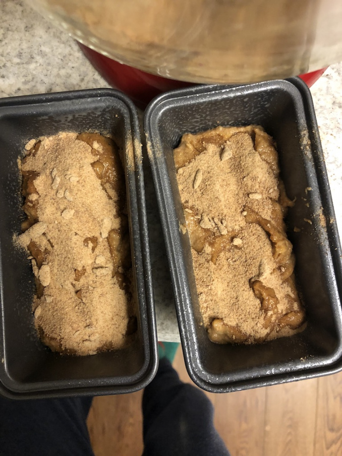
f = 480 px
(1) How long do you think the brown sugar crumble near (x=78, y=243) is?
1) 0.111 metres 2) 0.175 metres
Solution: 2
(2) How wide do my fingers need to spread to hold the brown sugar crumble near (x=78, y=243)?
1) 0.279 metres 2) 0.046 metres 3) 0.154 metres 4) 0.084 metres
Solution: 4
